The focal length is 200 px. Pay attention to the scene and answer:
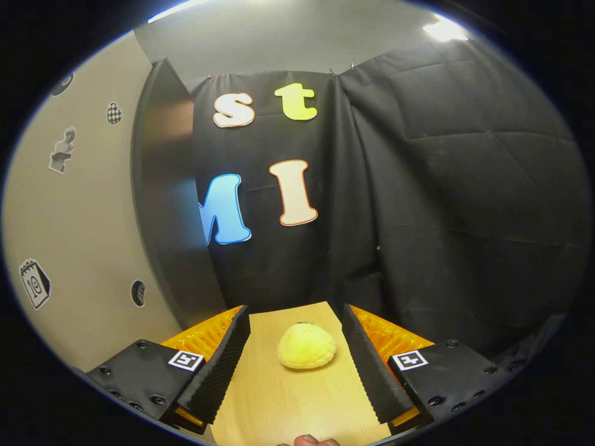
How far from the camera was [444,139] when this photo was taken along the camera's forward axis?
485 mm

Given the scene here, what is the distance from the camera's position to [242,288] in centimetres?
79.1

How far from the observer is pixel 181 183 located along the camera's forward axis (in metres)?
0.43

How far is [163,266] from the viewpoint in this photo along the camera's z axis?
28.1cm

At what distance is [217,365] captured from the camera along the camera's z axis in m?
0.07

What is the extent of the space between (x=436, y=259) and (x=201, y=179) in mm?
969

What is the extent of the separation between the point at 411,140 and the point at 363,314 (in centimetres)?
74.3

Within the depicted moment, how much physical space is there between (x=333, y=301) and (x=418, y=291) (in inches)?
16.02

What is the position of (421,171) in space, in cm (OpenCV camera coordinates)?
(44.8, -21.2, 60.0)

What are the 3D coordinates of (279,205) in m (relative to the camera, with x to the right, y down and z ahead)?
(-0.073, -0.083, 0.822)

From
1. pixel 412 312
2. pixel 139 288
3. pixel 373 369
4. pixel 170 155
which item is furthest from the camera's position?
pixel 412 312

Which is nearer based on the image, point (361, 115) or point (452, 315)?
point (452, 315)

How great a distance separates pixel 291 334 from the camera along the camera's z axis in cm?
48.4

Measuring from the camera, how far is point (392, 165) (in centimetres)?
70.0

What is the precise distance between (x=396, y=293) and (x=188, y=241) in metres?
0.79

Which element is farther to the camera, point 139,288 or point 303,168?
point 303,168

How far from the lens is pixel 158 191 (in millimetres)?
303

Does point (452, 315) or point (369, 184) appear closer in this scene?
point (452, 315)

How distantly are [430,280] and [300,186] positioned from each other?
68.6 centimetres

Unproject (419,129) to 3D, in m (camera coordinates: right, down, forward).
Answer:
(0.450, -0.396, 0.557)

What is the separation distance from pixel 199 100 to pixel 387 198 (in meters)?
0.98

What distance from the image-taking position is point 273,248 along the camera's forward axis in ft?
2.69

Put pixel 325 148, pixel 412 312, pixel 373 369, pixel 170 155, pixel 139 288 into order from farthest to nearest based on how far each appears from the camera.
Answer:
pixel 325 148, pixel 412 312, pixel 170 155, pixel 139 288, pixel 373 369
